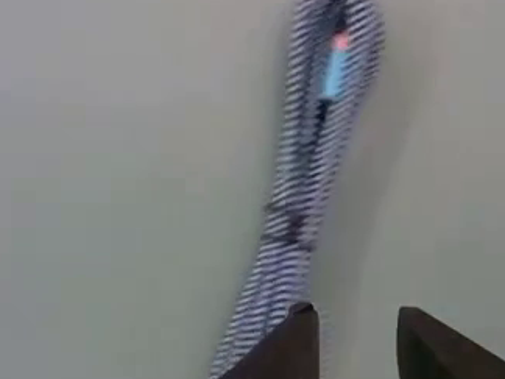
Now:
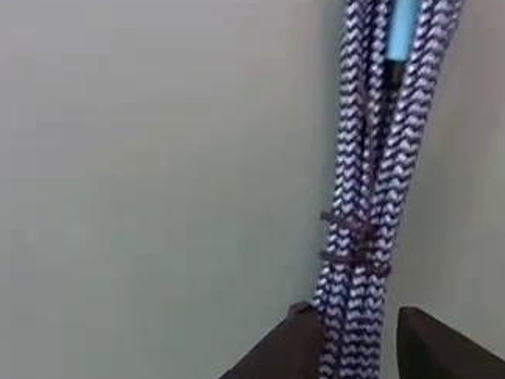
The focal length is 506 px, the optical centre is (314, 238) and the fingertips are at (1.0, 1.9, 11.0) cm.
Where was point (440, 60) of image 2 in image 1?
[361, 98]
